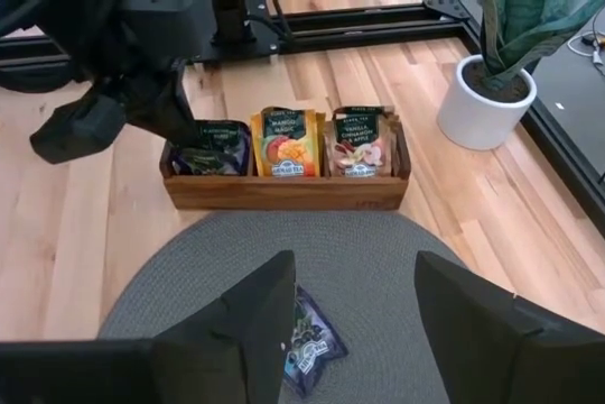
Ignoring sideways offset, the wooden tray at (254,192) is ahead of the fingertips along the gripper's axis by 26 centimetres.
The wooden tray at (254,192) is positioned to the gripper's left.
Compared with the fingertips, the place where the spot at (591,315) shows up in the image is lower.
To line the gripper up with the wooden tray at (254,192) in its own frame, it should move 8 centimetres left and 6 centimetres down.
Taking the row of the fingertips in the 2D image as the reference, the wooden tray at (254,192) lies above it.
